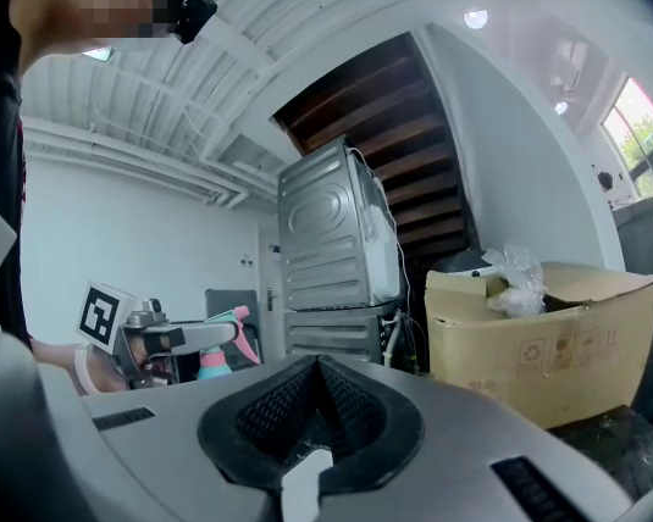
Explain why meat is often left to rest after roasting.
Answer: Resting lets the juices redistribute so the meat stays moist when it is sliced.
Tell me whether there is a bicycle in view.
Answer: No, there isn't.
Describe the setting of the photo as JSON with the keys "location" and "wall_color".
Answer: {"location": "indoor room", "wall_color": "white"}
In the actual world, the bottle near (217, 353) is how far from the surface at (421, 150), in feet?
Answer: Estimated: 6.3 ft.
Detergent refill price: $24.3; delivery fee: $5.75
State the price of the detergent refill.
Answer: $24.3
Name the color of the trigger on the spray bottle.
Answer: Pink
